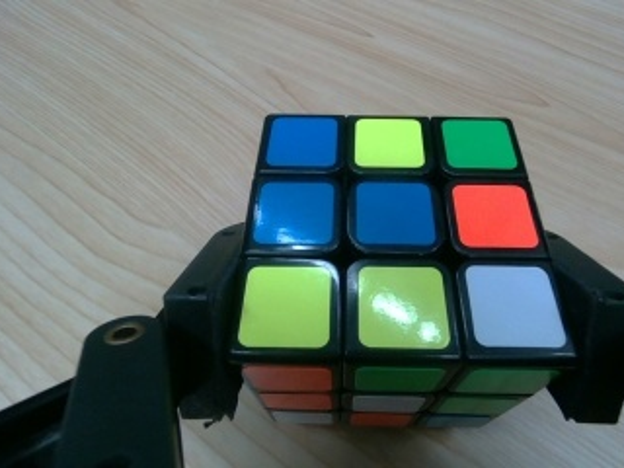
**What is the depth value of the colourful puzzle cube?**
2.7 inches

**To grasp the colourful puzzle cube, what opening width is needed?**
2.1 inches

